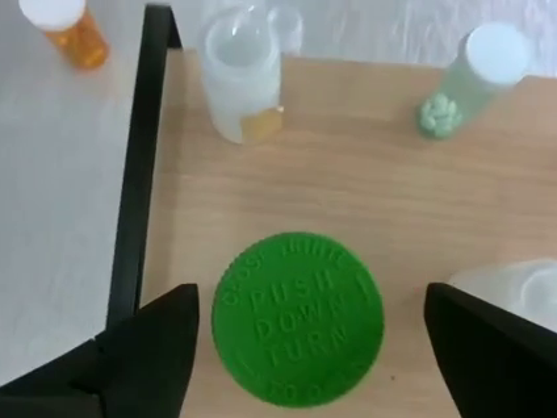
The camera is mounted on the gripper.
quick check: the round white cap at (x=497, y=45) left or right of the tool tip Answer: right
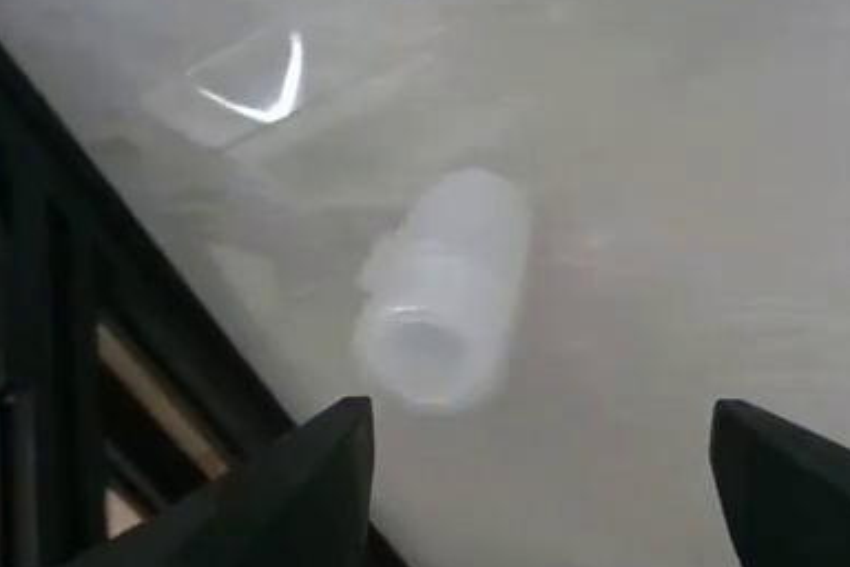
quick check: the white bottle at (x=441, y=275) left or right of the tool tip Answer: left
